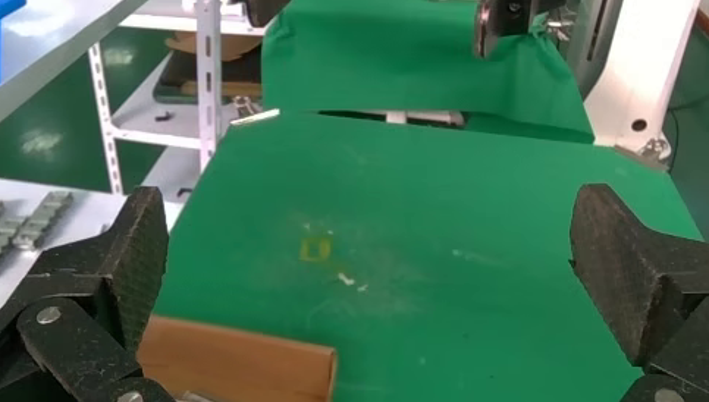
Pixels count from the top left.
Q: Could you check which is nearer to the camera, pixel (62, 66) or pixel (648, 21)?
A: pixel (62, 66)
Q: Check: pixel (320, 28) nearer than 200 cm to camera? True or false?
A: true
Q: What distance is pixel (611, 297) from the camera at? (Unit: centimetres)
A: approx. 14 cm
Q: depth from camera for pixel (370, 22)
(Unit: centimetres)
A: approx. 135 cm
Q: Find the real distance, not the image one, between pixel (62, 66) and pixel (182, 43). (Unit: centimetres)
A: approx. 172 cm
